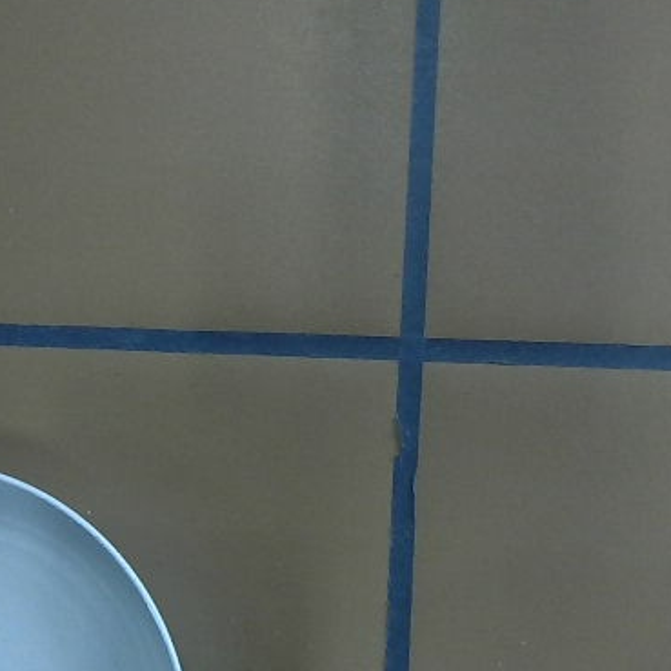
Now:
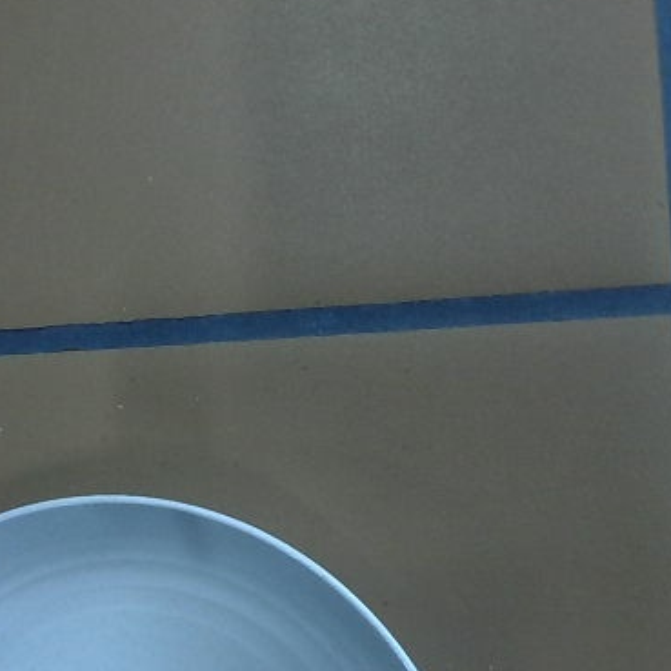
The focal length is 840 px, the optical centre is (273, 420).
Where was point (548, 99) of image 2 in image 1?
[321, 182]
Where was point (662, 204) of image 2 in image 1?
[398, 275]
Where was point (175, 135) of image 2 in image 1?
[33, 179]
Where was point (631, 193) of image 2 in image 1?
[376, 264]
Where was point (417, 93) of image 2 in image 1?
[223, 167]
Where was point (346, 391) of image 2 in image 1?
[145, 397]
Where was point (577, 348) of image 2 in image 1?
[322, 380]
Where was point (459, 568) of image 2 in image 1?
[216, 541]
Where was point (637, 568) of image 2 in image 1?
[347, 553]
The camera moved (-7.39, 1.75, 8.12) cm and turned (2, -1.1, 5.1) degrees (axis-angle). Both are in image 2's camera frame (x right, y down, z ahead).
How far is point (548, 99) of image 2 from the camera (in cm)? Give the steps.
In image 1: (321, 182)
Lens distortion: small
Corrected for the turn = (321, 182) rotated by (-2, 1.1, -5.1) degrees = (317, 209)
Parallax in x = 317 - 548 = -231 px
Pixels from centre = 317 - 273 = 44 px
Depth = (focal length * move right - pixels from centre * move ahead) / parallax = (840 * (-7.39) - 44 * 8.12) / (-231) = (-6207.6 - 357.28) / (-231) = -6564.88 / (-231) = 28.4 cm
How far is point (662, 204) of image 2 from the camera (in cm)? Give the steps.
In image 1: (398, 275)
Lens distortion: small
Corrected for the turn = (398, 275) rotated by (-2, 1.1, -5.1) degrees = (402, 293)
Parallax in x = 402 - 662 = -260 px
Pixels from centre = 402 - 273 = 129 px
Depth = (focal length * move right - pixels from centre * move ahead) / parallax = (840 * (-7.39) - 129 * 8.12) / (-260) = (-6207.6 - 1047.48) / (-260) = -7255.08 / (-260) = 27.9 cm
